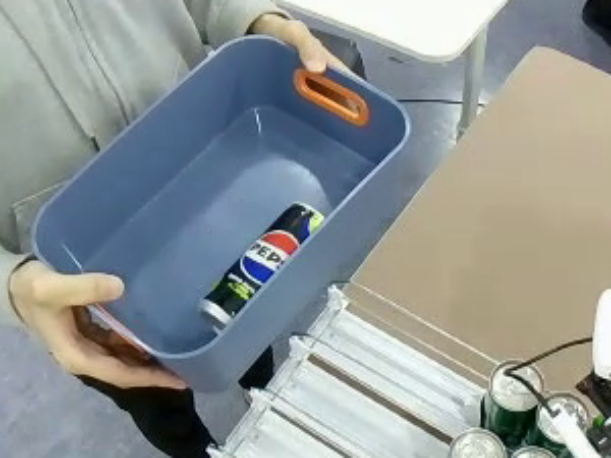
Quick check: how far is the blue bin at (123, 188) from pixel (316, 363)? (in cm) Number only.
31.3

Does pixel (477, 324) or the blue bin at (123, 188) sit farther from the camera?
pixel (477, 324)

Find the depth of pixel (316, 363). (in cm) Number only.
81.3

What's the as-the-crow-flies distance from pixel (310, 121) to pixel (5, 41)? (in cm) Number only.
29.0

